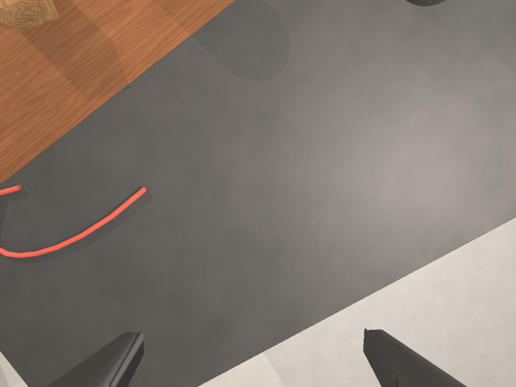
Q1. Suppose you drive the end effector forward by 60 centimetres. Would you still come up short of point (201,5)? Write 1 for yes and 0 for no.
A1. 0

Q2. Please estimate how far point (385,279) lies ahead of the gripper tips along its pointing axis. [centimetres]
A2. 27.1 centimetres

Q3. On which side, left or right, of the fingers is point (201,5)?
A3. left

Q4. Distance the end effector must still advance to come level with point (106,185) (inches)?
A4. 10.6 inches

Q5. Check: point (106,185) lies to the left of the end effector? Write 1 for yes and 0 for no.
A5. 1

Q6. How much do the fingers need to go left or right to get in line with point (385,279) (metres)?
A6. right by 0.173 metres

